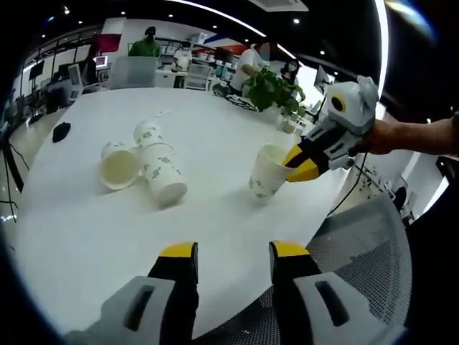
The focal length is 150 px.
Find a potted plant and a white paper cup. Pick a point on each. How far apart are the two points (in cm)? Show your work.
Potted plant: pixel (270, 91), depth ≈ 69.5 cm
White paper cup: pixel (268, 176), depth ≈ 24.7 cm
Difference in the image plane ≈ 44.5 cm
Depth difference = 69.5 − 24.7 = 44.8 cm
Distance = √(difference in the image plane² + depth difference²) = √(44.5² + 44.8²) = 63.1 cm
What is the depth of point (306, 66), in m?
3.959
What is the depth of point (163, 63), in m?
3.188
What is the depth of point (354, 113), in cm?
14.3
